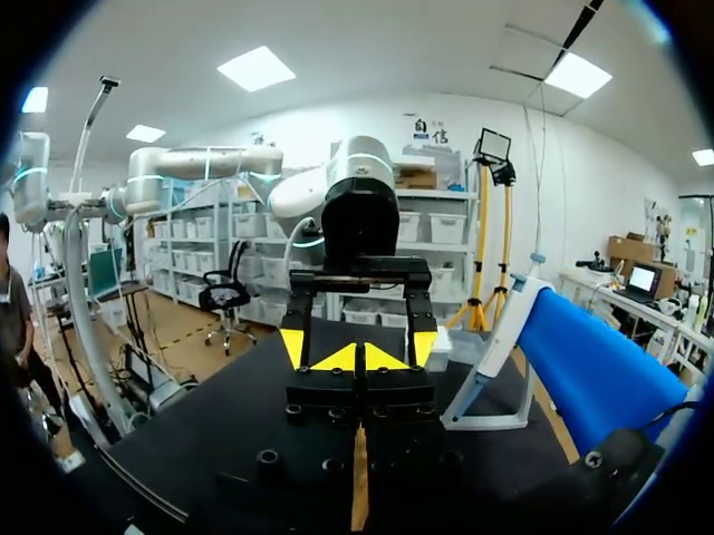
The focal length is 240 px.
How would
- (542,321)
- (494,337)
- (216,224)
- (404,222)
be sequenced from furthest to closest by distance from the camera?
1. (216,224)
2. (404,222)
3. (494,337)
4. (542,321)

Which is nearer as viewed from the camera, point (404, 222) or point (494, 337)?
point (494, 337)

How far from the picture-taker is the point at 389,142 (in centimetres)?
222.3

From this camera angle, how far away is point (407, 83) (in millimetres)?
1925

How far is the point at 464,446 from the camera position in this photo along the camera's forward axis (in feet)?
0.829

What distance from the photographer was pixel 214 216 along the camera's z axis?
7.127 feet

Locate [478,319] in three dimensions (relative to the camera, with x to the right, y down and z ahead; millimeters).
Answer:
(911, 466, 1642)

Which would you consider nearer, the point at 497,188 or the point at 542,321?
the point at 542,321

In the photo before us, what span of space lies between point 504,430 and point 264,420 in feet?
1.348

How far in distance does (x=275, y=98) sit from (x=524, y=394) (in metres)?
3.165

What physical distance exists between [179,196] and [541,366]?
3.829 meters

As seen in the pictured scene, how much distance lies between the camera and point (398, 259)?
0.722 feet

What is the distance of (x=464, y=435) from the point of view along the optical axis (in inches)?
10.88

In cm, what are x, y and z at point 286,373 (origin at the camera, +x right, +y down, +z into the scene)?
(-16.8, 25.4, 46.2)

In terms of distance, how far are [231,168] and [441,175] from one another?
2044 millimetres

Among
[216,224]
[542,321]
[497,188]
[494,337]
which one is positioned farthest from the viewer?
[216,224]

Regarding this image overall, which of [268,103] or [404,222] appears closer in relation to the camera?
[404,222]

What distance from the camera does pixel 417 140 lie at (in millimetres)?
2158

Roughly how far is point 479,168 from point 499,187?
2.136 ft

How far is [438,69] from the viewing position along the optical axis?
1602 millimetres

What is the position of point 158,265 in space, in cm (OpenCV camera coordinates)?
(-328.1, 9.7, 276.7)

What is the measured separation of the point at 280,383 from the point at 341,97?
111.85 inches

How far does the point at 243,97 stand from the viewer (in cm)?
205.1
